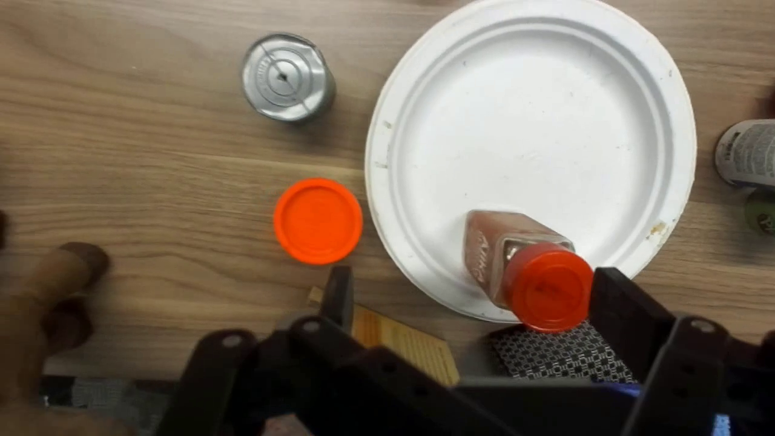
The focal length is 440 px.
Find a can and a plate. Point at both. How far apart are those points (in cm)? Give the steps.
Can: pixel (289, 86), depth ~ 23.1 cm
Plate: pixel (534, 118), depth ~ 30.5 cm
Offset across the image ~ 15.1 cm
Depth offset = 30.5 - 23.1 = 7.4 cm
Total distance = sqrt(offset across the image**2 + depth offset**2) = sqrt(15.1**2 + 7.4**2) = 16.8 cm
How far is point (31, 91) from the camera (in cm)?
28.5
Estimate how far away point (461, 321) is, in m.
0.336
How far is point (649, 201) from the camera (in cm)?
30.9
